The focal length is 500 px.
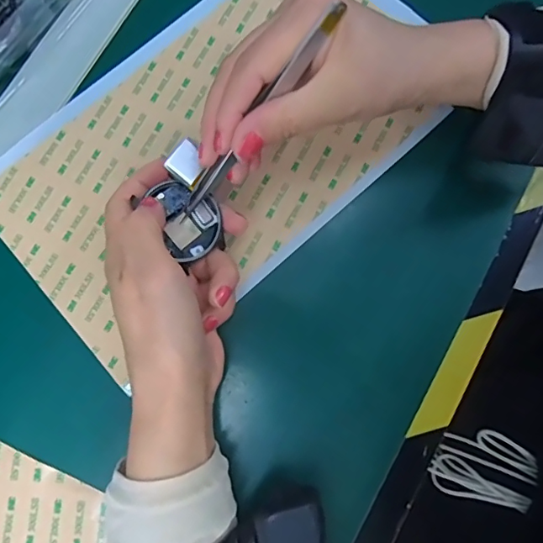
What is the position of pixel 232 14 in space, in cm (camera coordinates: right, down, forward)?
(-2.7, -17.4, 33.3)

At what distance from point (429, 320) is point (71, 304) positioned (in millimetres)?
266

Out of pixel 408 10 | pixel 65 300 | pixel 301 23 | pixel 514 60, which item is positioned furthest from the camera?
pixel 408 10

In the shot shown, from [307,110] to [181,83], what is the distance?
0.434 feet

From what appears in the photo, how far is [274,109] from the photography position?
223mm

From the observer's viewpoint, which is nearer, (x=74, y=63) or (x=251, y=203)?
(x=251, y=203)

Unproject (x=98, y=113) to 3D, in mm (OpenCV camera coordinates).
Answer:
(-113, -103, 318)

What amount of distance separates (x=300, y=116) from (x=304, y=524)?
0.604 ft

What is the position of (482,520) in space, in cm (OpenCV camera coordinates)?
(14.5, 17.1, 36.4)

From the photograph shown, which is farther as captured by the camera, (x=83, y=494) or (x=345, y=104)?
(x=83, y=494)

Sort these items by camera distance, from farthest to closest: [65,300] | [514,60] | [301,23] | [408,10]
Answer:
1. [408,10]
2. [65,300]
3. [514,60]
4. [301,23]

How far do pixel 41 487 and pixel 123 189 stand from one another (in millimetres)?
173

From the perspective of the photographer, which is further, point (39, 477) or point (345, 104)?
point (39, 477)

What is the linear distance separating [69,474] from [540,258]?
3.533 ft

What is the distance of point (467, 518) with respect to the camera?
14.55 inches

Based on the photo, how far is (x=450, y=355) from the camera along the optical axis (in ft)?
0.979

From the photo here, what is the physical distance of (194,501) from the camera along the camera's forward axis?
0.728ft

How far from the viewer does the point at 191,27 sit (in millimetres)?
331

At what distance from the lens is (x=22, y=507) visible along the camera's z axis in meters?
0.277

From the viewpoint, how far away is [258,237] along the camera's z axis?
0.307 metres

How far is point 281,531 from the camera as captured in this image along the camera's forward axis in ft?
0.750

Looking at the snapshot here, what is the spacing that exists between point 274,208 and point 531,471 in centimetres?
24.8

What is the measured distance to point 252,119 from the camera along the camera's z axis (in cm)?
22.1
